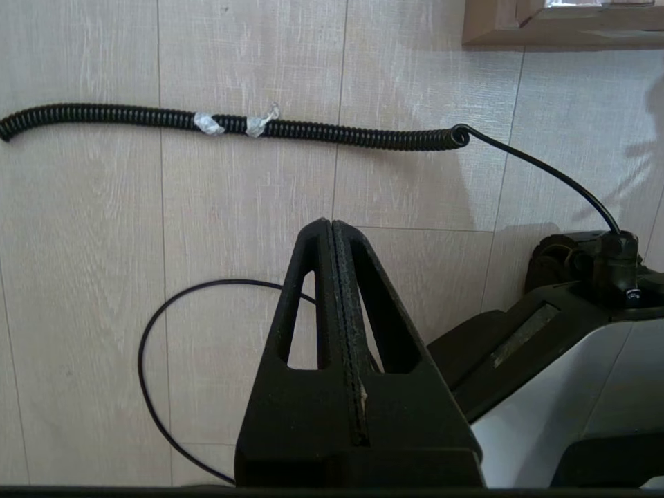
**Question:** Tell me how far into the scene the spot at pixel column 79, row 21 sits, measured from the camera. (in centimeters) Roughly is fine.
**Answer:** About 46 cm.

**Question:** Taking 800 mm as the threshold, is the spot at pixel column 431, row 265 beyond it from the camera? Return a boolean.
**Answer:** False

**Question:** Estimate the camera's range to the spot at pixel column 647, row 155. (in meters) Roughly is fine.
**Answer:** About 0.56 m.

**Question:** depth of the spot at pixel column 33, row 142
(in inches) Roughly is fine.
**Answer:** About 19 in.

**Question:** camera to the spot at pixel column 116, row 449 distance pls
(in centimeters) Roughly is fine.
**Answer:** About 59 cm.

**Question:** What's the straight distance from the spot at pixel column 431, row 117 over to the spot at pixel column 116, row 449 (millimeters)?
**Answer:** About 603 mm.

